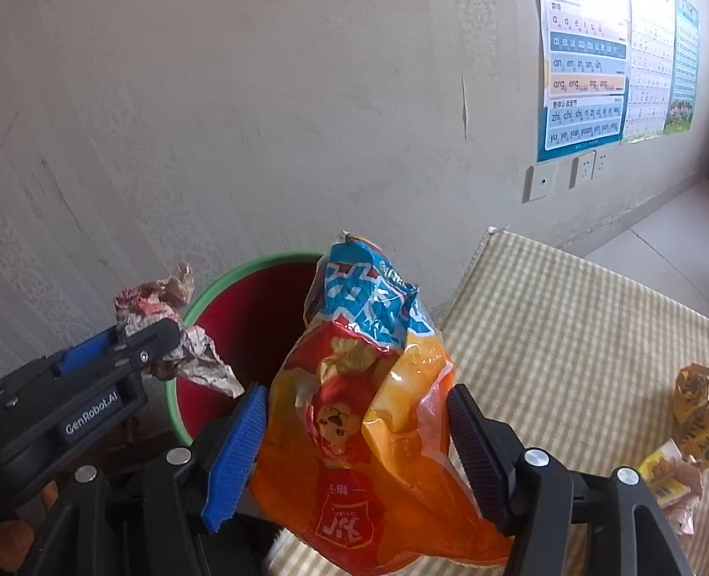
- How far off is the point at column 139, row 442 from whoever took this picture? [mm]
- Estimated at 644 millimetres.
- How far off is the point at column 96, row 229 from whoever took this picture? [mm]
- Estimated at 360 millimetres.
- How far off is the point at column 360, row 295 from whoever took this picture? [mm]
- Estimated at 118 millimetres.
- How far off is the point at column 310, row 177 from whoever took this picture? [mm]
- Estimated at 455 millimetres.
